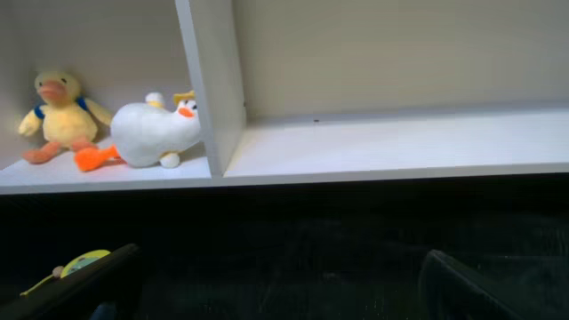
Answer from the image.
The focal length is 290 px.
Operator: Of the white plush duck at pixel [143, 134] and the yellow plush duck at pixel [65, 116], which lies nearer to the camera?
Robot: the white plush duck
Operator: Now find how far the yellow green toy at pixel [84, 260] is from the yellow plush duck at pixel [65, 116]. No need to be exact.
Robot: 0.21 meters
